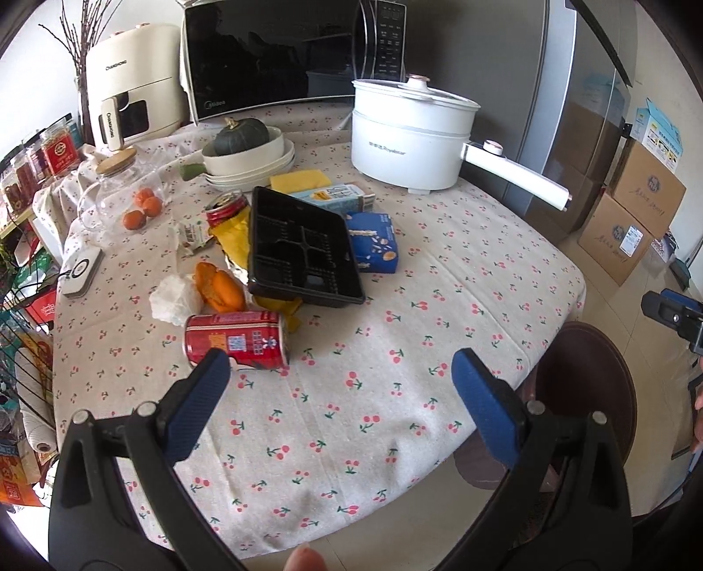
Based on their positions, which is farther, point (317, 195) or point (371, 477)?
point (317, 195)

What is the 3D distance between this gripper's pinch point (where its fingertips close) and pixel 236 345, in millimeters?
103

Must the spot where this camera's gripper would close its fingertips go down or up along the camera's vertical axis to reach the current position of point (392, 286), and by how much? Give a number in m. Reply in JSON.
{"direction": "up", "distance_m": 0.024}

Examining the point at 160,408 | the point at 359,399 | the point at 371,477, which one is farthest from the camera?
the point at 359,399

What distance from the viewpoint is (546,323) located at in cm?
25.1

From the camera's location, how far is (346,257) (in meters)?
0.282

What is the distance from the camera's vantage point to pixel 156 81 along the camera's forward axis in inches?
13.74

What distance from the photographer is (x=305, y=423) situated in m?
0.196

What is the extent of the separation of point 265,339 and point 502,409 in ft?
0.559

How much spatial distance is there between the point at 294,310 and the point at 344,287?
56mm

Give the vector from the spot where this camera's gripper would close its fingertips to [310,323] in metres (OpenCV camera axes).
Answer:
(-0.028, 0.012, 0.132)

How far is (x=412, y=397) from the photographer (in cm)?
20.3

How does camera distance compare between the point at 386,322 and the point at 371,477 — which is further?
the point at 386,322

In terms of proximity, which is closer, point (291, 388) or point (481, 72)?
point (291, 388)

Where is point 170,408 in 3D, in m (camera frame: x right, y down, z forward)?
(-0.052, 0.041, 0.064)

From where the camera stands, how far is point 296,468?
0.167 meters

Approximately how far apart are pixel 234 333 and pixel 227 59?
0.467 meters

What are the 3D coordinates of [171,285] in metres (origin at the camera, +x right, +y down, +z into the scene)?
(-0.180, 0.010, 0.249)

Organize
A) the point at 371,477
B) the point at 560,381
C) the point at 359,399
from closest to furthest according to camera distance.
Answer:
the point at 371,477 < the point at 359,399 < the point at 560,381

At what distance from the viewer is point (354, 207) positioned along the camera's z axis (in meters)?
0.354

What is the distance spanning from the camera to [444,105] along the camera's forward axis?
0.320 meters

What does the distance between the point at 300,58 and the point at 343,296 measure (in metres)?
0.468

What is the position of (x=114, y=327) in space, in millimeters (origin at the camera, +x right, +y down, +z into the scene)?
(-270, 61, 237)

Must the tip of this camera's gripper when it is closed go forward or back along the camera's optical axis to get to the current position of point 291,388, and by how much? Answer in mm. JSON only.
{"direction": "forward", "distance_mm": 86}

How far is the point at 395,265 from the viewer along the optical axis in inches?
11.61

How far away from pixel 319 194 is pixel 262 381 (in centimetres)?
24.5

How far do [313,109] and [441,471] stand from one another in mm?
793
